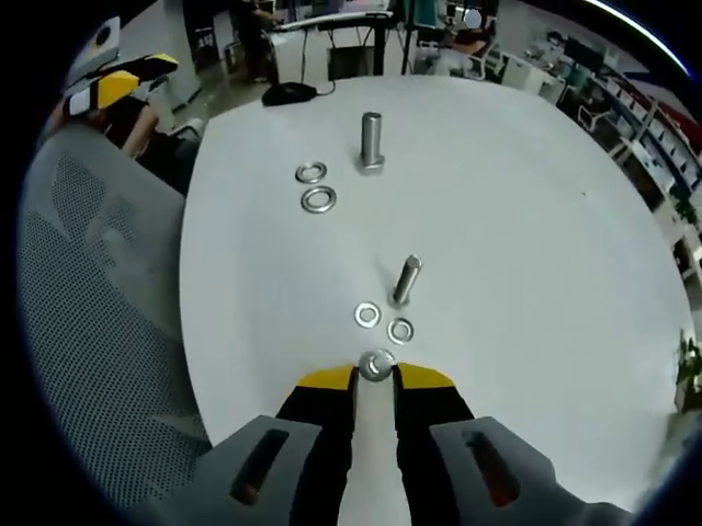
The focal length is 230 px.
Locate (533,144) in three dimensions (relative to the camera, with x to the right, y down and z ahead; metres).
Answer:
(0.324, -0.230, 0.322)

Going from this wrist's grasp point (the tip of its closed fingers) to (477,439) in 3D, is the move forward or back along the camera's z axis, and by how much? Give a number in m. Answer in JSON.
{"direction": "back", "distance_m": 0.081}

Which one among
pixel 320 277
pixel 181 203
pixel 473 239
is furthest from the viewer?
pixel 181 203

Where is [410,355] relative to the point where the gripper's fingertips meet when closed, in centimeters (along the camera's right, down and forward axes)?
(2.0, 1.3, 2.8)

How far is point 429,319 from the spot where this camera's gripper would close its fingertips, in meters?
0.06

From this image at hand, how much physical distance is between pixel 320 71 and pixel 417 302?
2143 mm

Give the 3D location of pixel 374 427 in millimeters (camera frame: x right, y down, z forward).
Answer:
(5, 116, 130)

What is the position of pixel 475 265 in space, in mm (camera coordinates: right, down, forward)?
(97, 4, 192)

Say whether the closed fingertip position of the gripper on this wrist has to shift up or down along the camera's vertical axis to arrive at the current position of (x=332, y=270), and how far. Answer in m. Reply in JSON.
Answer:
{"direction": "up", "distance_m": 0.048}

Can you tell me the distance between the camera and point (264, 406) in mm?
133

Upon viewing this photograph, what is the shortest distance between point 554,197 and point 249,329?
0.41 meters

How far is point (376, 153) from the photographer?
0.744ft

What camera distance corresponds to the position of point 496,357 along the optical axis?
15.3 cm

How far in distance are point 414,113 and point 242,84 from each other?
3.71 metres

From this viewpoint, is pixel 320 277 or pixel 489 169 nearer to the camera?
pixel 320 277

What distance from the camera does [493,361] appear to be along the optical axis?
152 mm

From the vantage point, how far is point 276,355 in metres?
0.15

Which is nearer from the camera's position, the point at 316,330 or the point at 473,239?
the point at 316,330

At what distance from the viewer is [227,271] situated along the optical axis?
184 mm

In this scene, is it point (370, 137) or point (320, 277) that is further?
point (370, 137)

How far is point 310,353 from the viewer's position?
155mm

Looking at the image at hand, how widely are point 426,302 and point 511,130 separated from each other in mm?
405

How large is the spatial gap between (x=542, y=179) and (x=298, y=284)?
368 millimetres

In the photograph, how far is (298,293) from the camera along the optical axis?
0.18 meters

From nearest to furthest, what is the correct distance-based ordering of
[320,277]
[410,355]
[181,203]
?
[410,355] < [320,277] < [181,203]

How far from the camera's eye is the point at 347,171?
245 millimetres
